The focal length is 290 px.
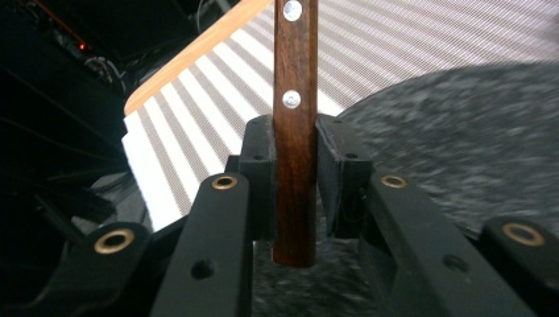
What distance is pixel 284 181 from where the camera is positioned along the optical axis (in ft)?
0.335

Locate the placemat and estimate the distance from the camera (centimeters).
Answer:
[218, 99], 25.4 centimeters

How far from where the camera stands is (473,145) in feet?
0.455

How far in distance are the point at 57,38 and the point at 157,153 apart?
159.4 centimetres

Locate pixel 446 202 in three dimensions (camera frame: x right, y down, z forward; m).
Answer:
(0.078, 0.021, 0.134)

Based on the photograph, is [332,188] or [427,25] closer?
[332,188]

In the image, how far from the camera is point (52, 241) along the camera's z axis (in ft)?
3.429

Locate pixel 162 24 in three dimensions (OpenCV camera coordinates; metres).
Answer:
(-0.603, -0.692, 1.465)

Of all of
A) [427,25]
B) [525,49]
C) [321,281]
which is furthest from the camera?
[427,25]

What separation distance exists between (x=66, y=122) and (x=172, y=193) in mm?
1156

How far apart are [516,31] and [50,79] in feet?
4.710

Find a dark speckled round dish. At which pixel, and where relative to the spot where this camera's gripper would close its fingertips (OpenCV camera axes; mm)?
(455, 152), offset (82, 1, 33)

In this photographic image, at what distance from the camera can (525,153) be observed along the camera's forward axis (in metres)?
0.129

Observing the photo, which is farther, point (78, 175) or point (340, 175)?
point (78, 175)

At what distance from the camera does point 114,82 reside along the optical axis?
1.511m

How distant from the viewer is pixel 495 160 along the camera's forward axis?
0.435 feet

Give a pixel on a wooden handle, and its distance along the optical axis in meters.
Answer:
(294, 99), 0.101 meters

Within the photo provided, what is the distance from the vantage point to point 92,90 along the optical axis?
50.96 inches

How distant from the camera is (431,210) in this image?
0.213 feet
